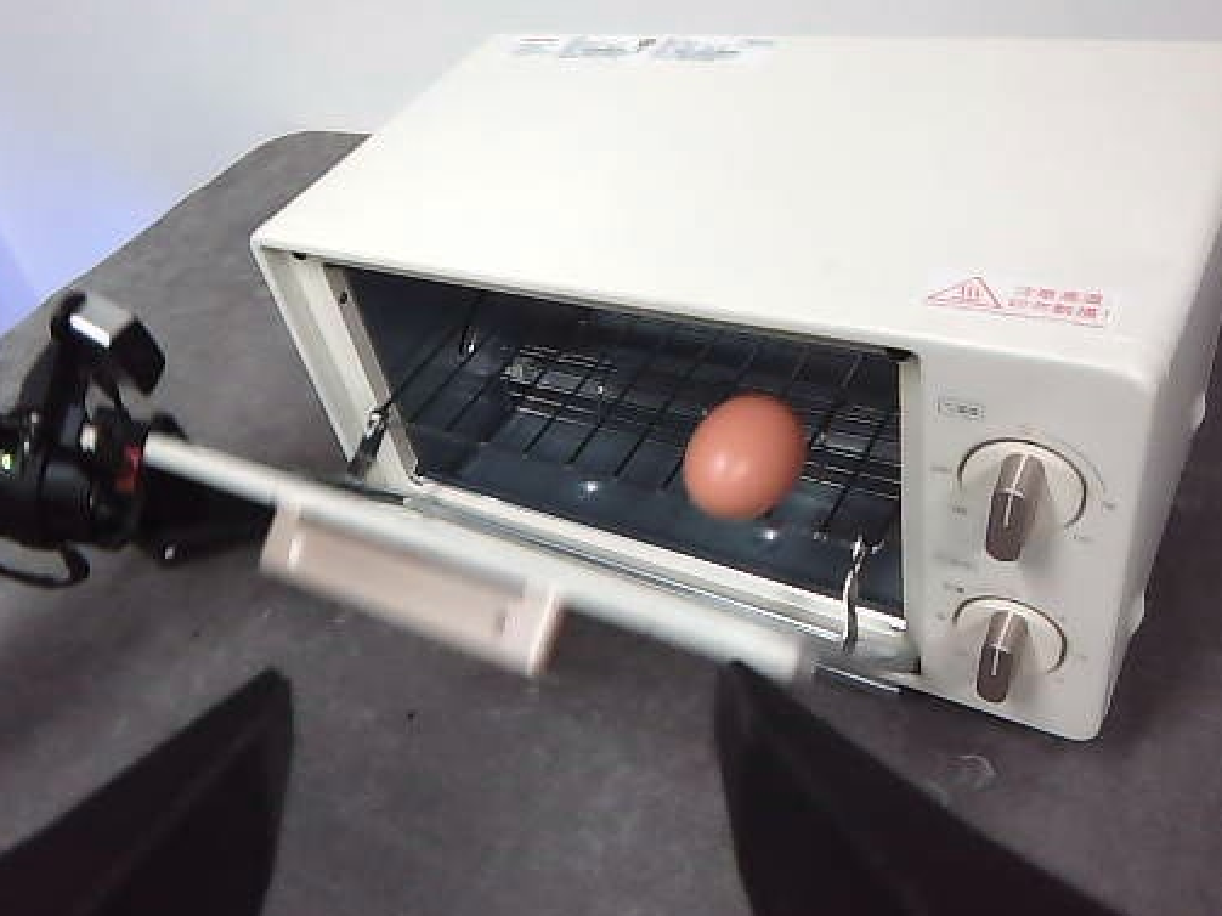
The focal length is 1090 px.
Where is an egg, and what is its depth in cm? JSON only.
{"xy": [742, 465], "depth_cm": 43.9}
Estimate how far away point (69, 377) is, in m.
0.524
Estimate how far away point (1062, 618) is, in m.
0.371
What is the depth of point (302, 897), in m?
0.465
